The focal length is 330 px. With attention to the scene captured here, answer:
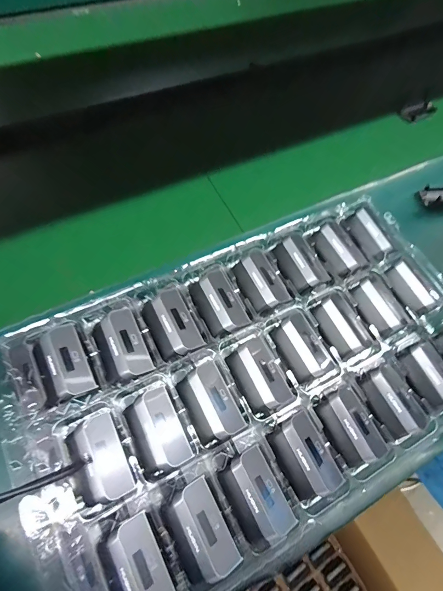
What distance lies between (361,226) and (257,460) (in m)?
0.315

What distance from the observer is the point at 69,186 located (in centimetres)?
65.3

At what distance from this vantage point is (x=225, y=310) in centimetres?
36.1

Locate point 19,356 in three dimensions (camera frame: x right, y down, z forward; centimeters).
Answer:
(-21.5, 6.5, 34.5)

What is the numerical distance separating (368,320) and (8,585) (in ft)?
1.445

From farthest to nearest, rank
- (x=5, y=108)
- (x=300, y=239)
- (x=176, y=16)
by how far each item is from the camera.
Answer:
(x=176, y=16)
(x=5, y=108)
(x=300, y=239)

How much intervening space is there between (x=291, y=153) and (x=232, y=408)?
44.9 cm

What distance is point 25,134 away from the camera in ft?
1.792

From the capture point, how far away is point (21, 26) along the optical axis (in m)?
0.650

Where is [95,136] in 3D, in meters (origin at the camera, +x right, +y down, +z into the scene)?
(-0.239, -0.300, 0.624)

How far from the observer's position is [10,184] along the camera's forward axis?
569 millimetres

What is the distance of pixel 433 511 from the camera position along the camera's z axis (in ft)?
3.253

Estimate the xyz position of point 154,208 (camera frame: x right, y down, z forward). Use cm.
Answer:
(-10.5, -13.6, 51.3)

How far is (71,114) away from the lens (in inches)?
22.29

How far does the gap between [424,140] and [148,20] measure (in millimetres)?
620

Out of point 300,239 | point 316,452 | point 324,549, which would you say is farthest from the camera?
point 324,549

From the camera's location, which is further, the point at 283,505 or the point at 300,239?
the point at 300,239

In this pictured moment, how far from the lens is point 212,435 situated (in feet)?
1.034

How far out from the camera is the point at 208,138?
31.79 inches

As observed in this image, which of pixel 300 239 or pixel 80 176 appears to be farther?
pixel 80 176

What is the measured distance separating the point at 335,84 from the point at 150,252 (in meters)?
0.684

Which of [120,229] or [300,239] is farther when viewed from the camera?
[120,229]

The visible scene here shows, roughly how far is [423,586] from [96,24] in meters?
1.446
